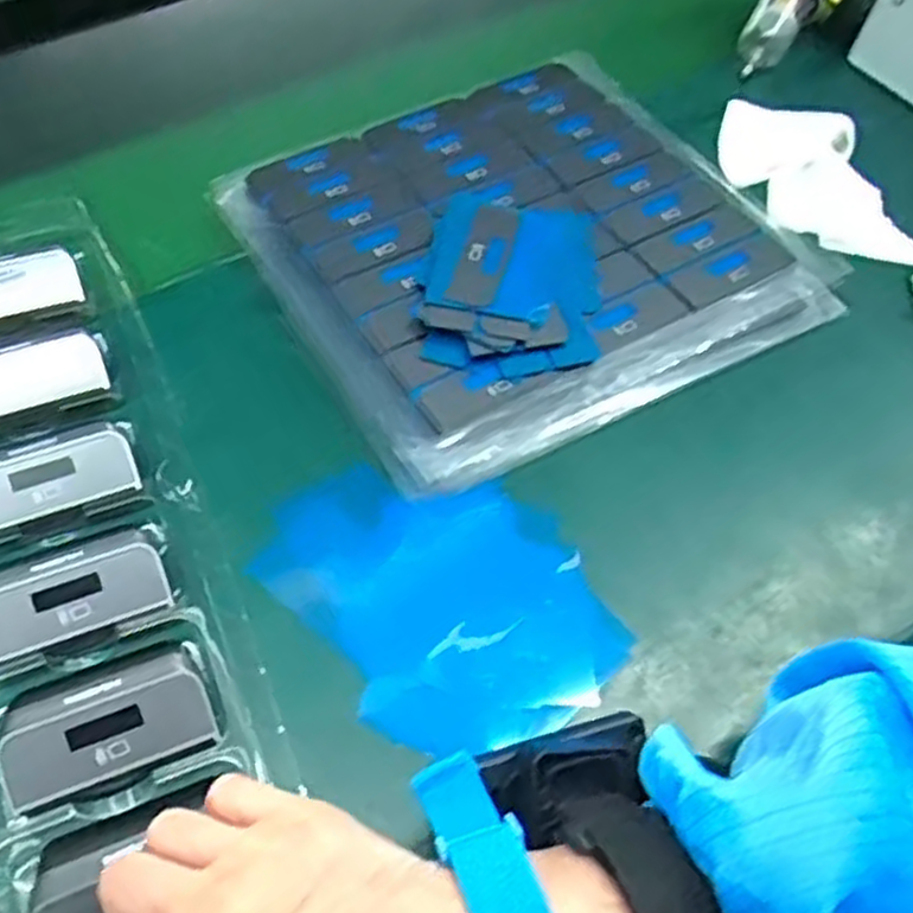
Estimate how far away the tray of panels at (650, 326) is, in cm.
47.1
